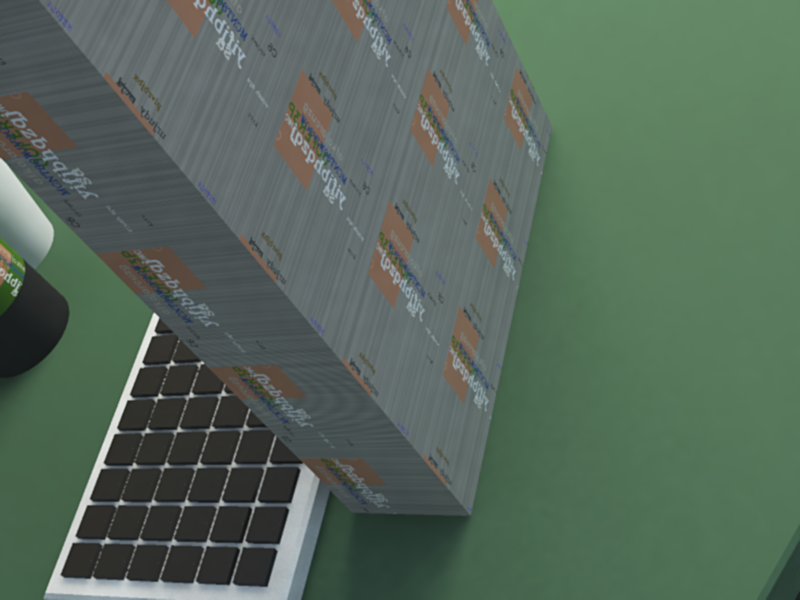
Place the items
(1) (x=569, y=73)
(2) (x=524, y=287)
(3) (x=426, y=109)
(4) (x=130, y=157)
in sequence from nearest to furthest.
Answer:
1. (4) (x=130, y=157)
2. (3) (x=426, y=109)
3. (2) (x=524, y=287)
4. (1) (x=569, y=73)

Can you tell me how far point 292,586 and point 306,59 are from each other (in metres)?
0.221

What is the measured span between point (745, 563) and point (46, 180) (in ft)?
0.897

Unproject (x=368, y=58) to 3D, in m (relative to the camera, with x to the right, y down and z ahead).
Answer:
(-0.011, -0.088, 0.434)

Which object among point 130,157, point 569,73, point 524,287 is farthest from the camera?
point 569,73

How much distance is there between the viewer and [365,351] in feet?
1.374

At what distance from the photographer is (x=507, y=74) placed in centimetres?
55.2

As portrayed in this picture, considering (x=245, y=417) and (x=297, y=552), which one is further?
(x=245, y=417)

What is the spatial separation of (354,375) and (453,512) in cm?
10.6

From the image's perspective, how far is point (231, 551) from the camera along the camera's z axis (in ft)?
1.668

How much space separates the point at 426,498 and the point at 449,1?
20.6 cm

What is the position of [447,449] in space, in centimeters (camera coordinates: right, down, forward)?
(1.9, 5.9, 47.2)

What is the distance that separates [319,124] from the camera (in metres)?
0.400

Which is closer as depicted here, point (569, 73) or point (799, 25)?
point (799, 25)

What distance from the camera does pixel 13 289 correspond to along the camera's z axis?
0.640m

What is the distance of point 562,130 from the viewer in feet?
1.960

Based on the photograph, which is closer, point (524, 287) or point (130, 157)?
point (130, 157)

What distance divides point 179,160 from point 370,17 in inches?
5.23

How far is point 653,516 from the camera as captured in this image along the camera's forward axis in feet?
1.492

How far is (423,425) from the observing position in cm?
45.5

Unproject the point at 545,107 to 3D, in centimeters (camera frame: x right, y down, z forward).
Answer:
(7.5, -9.9, 61.3)

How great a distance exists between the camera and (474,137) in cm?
51.4

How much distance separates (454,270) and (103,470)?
8.08 inches
